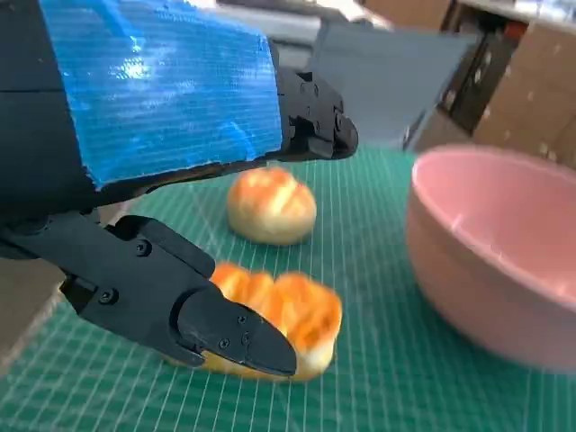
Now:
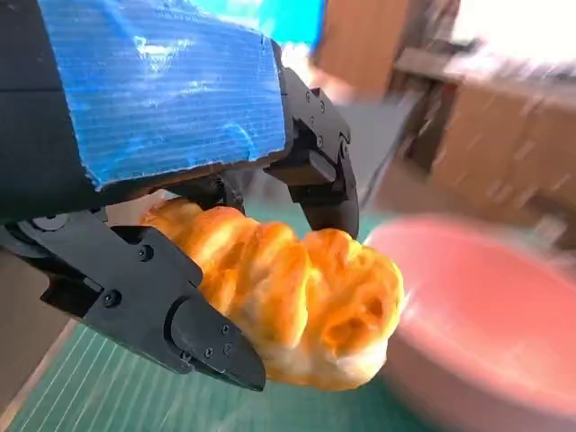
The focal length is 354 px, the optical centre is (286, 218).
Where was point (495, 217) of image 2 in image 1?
hidden
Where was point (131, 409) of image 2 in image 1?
hidden
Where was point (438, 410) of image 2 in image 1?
[487, 321]
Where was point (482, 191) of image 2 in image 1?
[534, 148]
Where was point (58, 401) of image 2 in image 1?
hidden
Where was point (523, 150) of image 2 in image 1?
out of view
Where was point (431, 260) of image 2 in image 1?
[487, 188]
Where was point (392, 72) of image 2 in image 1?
[452, 8]
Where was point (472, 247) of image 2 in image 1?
[534, 178]
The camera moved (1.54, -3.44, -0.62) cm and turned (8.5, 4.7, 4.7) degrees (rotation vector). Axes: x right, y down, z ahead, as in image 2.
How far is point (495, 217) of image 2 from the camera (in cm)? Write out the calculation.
Match in image 1: hidden, so can't triangulate
Estimated depth ≈ 209.7 cm
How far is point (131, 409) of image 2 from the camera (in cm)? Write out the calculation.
Match in image 1: hidden, so can't triangulate
Estimated depth ≈ 22.8 cm
